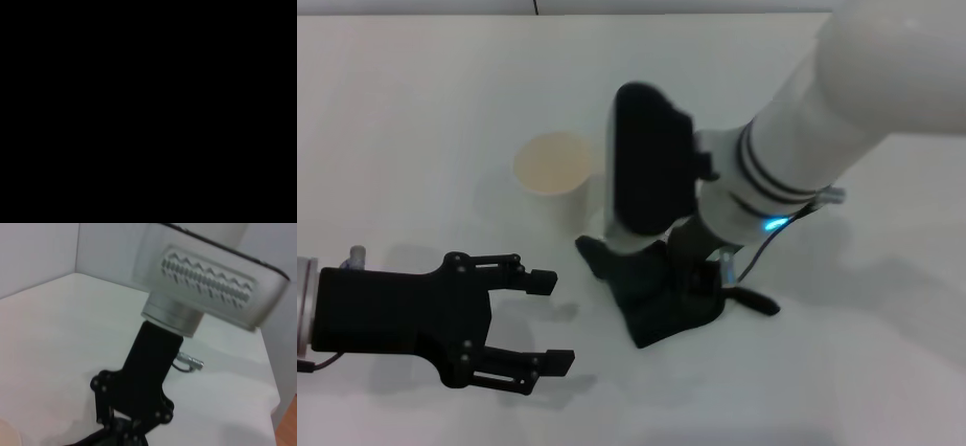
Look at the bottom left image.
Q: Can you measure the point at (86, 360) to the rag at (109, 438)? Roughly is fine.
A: Best guess: 20 cm.
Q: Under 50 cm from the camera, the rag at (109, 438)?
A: yes
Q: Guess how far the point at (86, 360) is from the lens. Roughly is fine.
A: Looks like 47 cm.
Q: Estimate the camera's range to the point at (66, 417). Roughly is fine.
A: Roughly 35 cm from the viewpoint.
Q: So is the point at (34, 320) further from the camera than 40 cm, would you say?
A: yes
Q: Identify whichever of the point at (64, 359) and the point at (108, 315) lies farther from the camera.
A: The point at (108, 315) is farther.
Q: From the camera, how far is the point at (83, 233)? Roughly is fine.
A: Roughly 87 cm from the viewpoint.
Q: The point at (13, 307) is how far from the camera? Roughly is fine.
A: Roughly 59 cm from the viewpoint.
